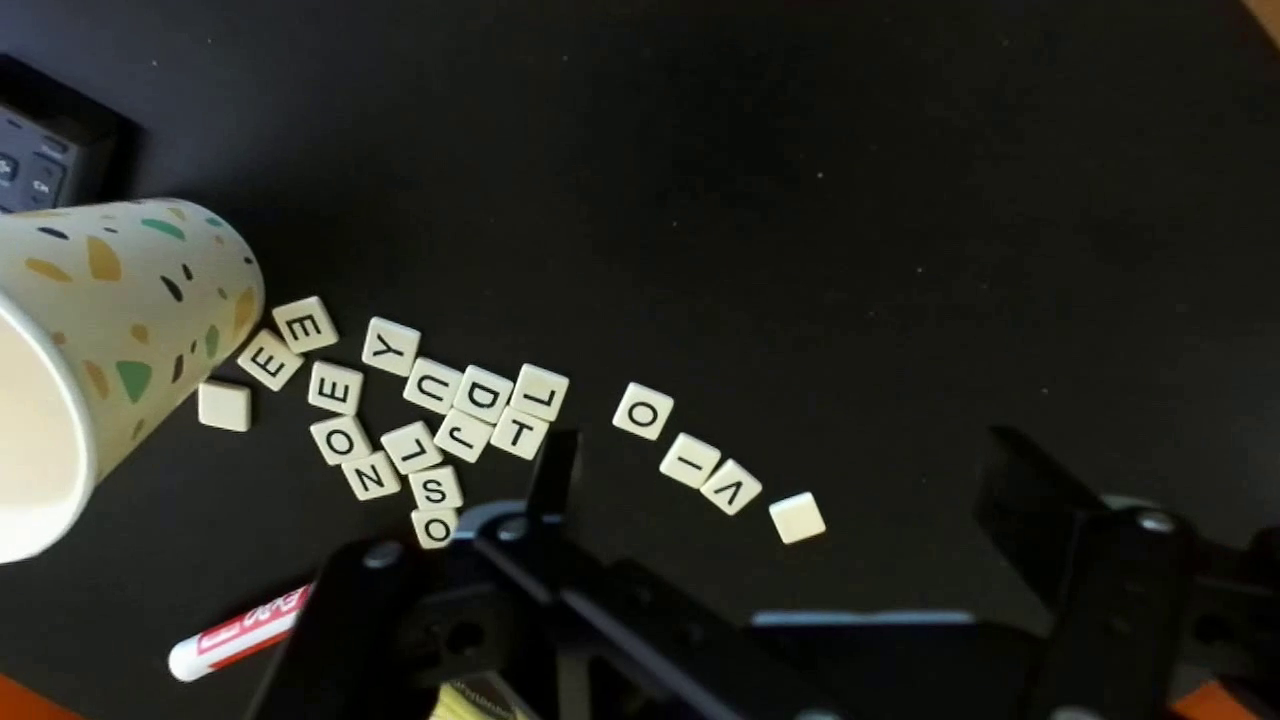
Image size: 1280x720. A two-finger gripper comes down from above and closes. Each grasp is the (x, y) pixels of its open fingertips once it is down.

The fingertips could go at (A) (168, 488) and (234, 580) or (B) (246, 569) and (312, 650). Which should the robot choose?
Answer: B

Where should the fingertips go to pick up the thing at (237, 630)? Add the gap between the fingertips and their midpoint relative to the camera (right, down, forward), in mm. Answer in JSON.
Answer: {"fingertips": [[217, 597], [272, 656]], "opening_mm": 39, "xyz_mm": [-184, 120, 337]}

